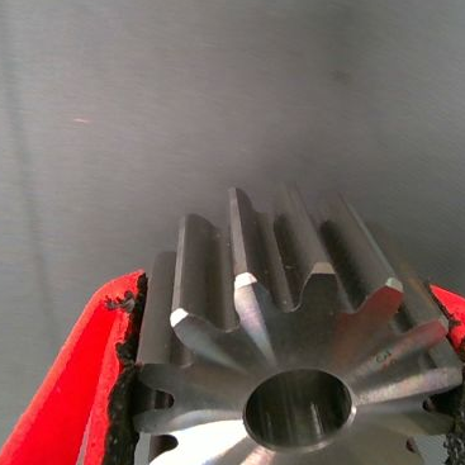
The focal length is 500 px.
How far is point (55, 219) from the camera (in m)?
0.142
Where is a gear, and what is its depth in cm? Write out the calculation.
Pixel: (294, 355)
Edge pixels: (142, 331), (446, 331)
Size in the image = 446 - 142 = 304 px
Real size ~ 4.4 cm
Depth = focal length * real size / size in the image = 500 * 4.4 / 304 = 7.2 cm
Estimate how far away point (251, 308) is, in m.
0.067
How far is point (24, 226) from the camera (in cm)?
14.3
